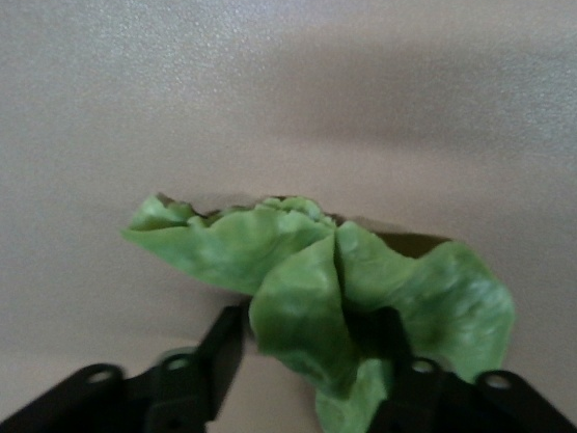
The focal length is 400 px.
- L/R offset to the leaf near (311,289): right 3 mm
